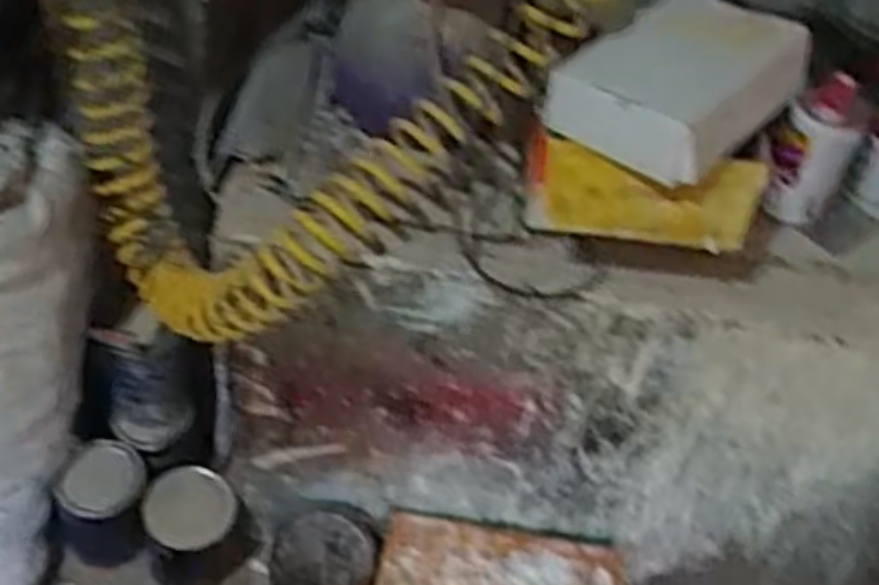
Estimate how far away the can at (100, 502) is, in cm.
124.1
